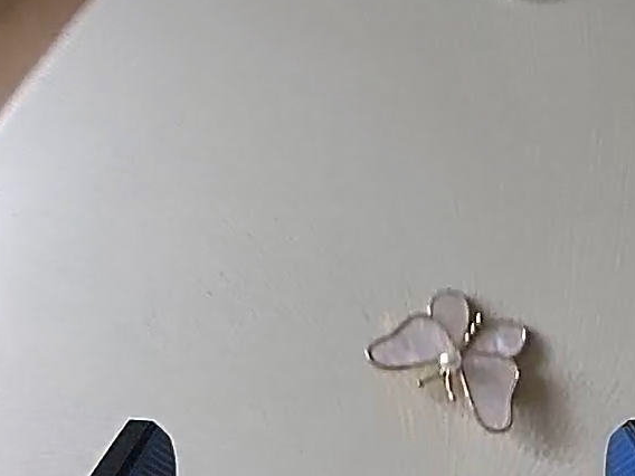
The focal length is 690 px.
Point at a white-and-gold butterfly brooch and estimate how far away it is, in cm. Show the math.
Location: (464, 352)
Edges: (405, 320), (517, 383)
Size in pixels = √((517 - 405)² + (383 - 320)²) = 129 px
Real size ≈ 3.3 cm
Distance = focal length × real size / size in pixels = 690 × 3.3 / 129 = 17.7 cm
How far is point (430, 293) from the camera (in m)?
0.181
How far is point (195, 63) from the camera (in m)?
0.227
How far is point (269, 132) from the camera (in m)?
0.210
